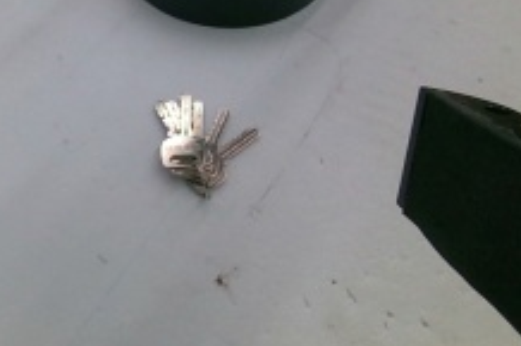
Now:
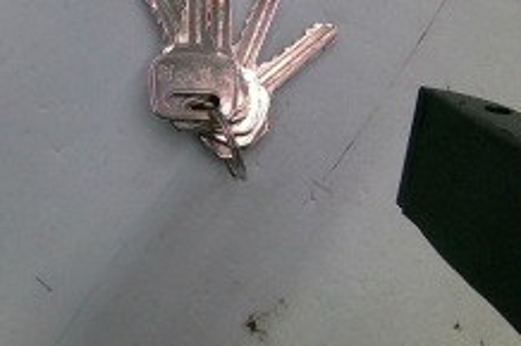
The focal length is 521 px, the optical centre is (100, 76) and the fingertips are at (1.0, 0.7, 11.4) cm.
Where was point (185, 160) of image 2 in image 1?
[180, 195]
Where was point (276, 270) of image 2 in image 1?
[232, 252]
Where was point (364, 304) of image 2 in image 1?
[282, 270]
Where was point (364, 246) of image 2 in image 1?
[281, 240]
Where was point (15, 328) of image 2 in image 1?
[84, 283]
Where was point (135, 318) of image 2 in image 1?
[153, 277]
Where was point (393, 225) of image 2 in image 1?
[296, 229]
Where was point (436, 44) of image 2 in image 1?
[312, 138]
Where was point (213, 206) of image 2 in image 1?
[196, 218]
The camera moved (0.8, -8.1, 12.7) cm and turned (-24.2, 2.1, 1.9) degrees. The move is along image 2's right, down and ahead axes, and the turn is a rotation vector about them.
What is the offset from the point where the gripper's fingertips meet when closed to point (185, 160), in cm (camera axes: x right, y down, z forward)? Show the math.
Match in image 1: (180, 195)
Lens distortion: small
Corrected for the turn = (180, 195) rotated by (24.2, -2.1, -1.9) degrees = (160, -31)
Disparity in y = -31 - 160 = -191 px
Pixels from centre = -31 - 76 = -107 px
Depth = (focal length · move down - pixels from centre · move ahead) / disparity = (521 · (-8.1) - (-107) · 12.7) / (-191) = (-4220.1 - (-1358.9)) / (-191) = -2861.2 / (-191) = 15.0 cm
Right of the camera = (x - centre x) · depth / focal length = (185 - 100) · 15.0 / 521 = 2.4 cm
Down from the camera = (y - centre y) · depth / focal length = (160 - 76) · 15.0 / 521 = 2.4 cm
From the fingertips = (right, down, depth) - fingertips = (2.4, 2.4, 15.0) - (1.0, 0.7, 11.4) = (1.4, 1.7, 3.6) cm
Between the fingers? no
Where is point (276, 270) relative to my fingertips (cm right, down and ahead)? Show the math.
Match in image 1: (232, 252)
Lens distortion: small
Corrected for the turn = (232, 252) rotated by (24.2, -2.1, -1.9) degrees = (208, 21)
Disparity in y = 21 - 270 = -249 px
Pixels from centre = 21 - 76 = -55 px
Depth = (focal length · move down - pixels from centre · move ahead) / disparity = (521 · (-8.1) - (-55) · 12.7) / (-249) = (-4220.1 - (-698.5)) / (-249) = -3521.6 / (-249) = 14.1 cm
Right of the camera = (x - centre x) · depth / focal length = (276 - 100) · 14.1 / 521 = 4.8 cm
Down from the camera = (y - centre y) · depth / focal length = (270 - 76) · 14.1 / 521 = 5.3 cm
From the fingertips = (right, down, depth) - fingertips = (4.8, 5.3, 14.1) - (1.0, 0.7, 11.4) = (3.8, 4.6, 2.7) cm
Between the fingers? no
